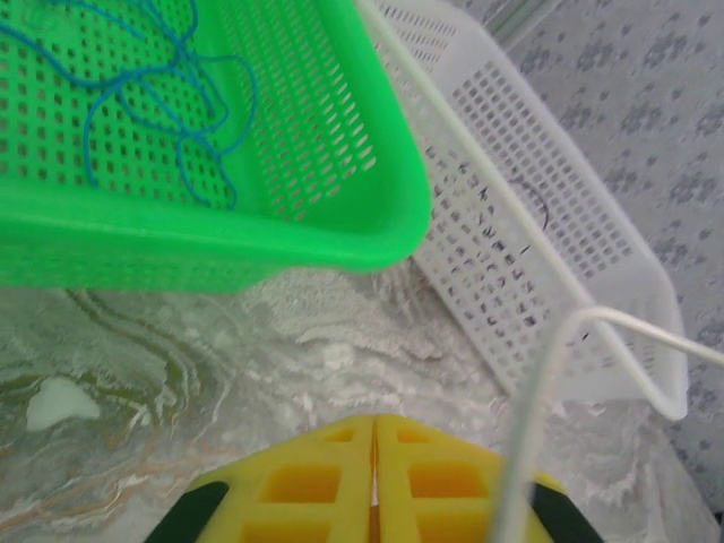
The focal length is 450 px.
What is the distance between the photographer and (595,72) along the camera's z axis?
62.7 cm

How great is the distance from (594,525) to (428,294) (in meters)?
0.21

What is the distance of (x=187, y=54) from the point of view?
0.922 ft

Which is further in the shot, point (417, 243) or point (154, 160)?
point (154, 160)

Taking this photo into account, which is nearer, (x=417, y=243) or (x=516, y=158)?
(x=417, y=243)

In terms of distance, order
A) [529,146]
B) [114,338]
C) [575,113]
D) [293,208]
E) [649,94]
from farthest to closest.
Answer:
[575,113] → [649,94] → [529,146] → [293,208] → [114,338]

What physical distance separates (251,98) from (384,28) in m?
0.09

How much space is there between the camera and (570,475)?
0.34 meters

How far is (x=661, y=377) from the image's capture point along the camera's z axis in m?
0.29

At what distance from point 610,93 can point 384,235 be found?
2.000 ft

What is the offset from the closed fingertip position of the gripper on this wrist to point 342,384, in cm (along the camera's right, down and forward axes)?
(-1.5, 2.6, 14.9)

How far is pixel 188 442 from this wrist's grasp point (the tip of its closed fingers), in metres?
0.12

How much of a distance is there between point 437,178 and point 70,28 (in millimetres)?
221

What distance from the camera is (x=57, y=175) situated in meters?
0.19

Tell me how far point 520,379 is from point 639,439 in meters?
0.25

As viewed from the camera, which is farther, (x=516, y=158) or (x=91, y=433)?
(x=516, y=158)

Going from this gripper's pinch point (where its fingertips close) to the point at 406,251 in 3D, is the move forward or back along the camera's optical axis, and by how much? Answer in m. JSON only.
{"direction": "forward", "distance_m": 0.078}

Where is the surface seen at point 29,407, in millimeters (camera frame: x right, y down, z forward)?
(-115, 46, 149)

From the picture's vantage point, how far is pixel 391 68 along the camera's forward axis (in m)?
0.26

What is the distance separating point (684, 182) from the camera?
0.56m

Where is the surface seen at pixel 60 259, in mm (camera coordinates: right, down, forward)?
(-94, -4, 134)

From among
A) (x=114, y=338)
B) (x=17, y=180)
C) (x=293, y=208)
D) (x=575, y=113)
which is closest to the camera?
(x=17, y=180)

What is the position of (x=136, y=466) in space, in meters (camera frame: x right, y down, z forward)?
(-0.084, 0.071, 0.160)

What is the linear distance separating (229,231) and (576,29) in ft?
2.34

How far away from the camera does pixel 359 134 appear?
22.0 centimetres

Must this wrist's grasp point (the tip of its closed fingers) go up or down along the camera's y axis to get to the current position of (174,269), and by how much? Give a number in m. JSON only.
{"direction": "up", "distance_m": 0.036}

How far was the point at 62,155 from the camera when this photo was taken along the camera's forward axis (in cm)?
19.7
